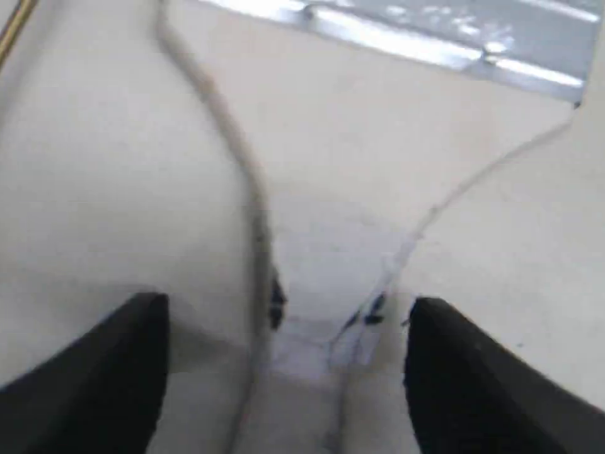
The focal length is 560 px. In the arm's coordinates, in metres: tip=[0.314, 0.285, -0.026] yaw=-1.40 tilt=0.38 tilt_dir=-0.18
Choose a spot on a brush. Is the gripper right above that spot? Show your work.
Brush: at (329, 264)
Going straight down, the gripper lands at: (287, 332)
Offset right in the picture ≈ 0.010 m
Offset up in the picture ≈ 0.015 m
Picture right, in the arm's axes = (cos(yaw), sin(yaw)) = (cos(-1.40), sin(-1.40)) = (0.170, -0.985)
Picture up, in the arm's axes = (-sin(yaw), cos(yaw)) = (0.985, 0.170)
Move = offset right × picture right + offset up × picture up = 0.010 × (0.170, -0.985) + 0.015 × (0.985, 0.170) = (0.016, -0.007) m
Goal = tip + move = (0.314, 0.285) + (0.016, -0.007) = (0.330, 0.278) m
Distance to move = √(0.016² + (-0.007)²) = 0.017 m
Lined up (within 0.02 m)? 0.017 < 0.02, so yes
